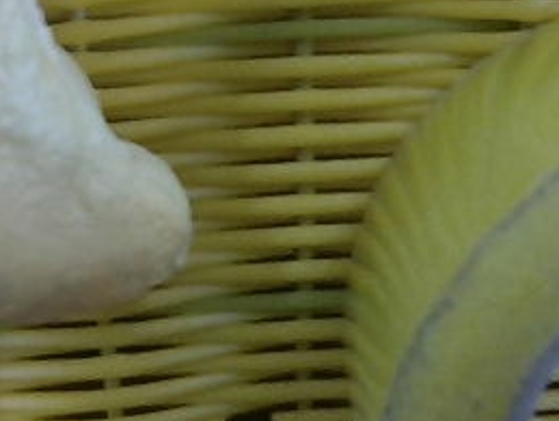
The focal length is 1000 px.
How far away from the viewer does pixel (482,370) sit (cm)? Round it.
11

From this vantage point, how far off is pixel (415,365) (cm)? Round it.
11

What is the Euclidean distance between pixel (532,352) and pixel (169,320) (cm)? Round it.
7

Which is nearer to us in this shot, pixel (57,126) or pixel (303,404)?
pixel (57,126)

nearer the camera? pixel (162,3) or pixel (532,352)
pixel (532,352)

